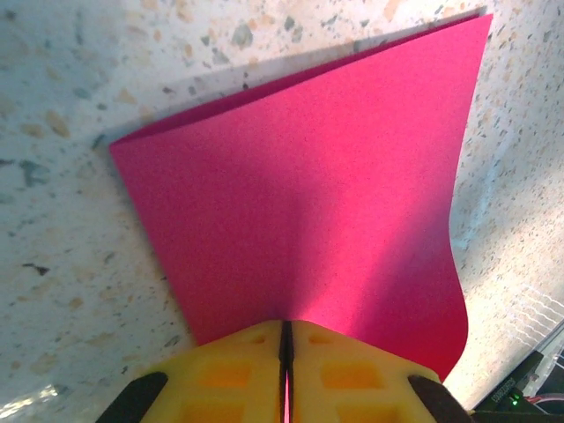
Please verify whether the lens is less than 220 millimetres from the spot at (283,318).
Yes
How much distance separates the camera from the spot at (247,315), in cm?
8.2 centimetres
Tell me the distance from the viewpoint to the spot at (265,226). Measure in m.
0.074 metres
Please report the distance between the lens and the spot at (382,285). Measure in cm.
11.6 centimetres
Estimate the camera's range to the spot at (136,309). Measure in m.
0.064 metres
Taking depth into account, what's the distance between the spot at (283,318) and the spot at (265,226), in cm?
3.1 centimetres
